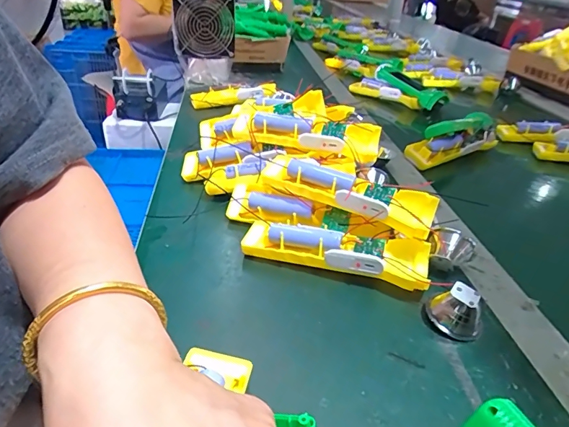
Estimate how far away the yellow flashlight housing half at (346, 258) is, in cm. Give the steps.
Endpoints: (241, 241), (428, 267)
True span ≈ 17.0 cm
Apparent span = √((428 - 241)² + (267 - 241)²) = 189 px
Focal length ≈ 420 px
Distance from the camera = focal length × true span / apparent span = 420 × 17.0 / 189 = 37.8 cm
